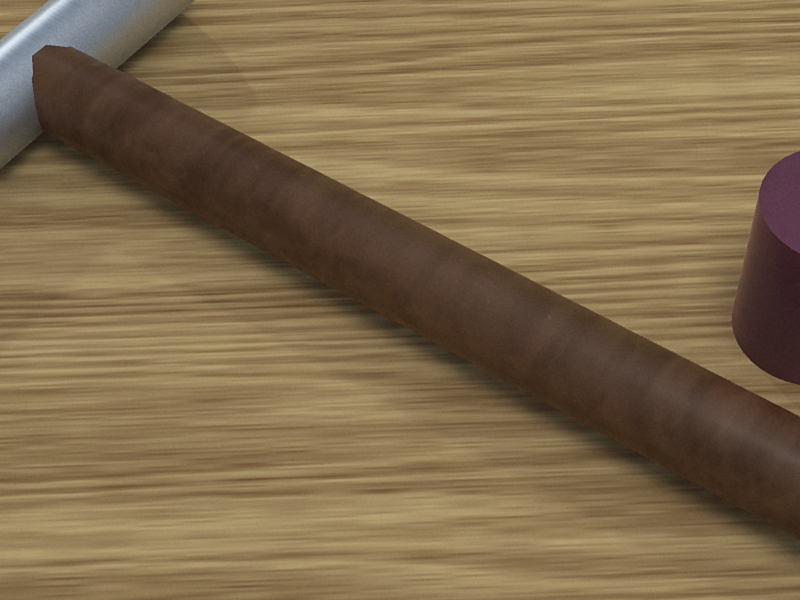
What is the distance between the camera and the spot at pixel <764, 511>?
35.9cm
What is the distance between the camera and the spot at pixel <66, 96>?
43.3cm
What is the distance between the camera and the spot at pixel <354, 218>?
40.0cm
What is the distance between the camera and the spot at pixel <67, 63>?
43.8cm
What is the distance between the camera and the spot at pixel <732, 497>?
36.4cm
What is the distance between the camera and the spot at pixel <378, 214>?
40.1cm
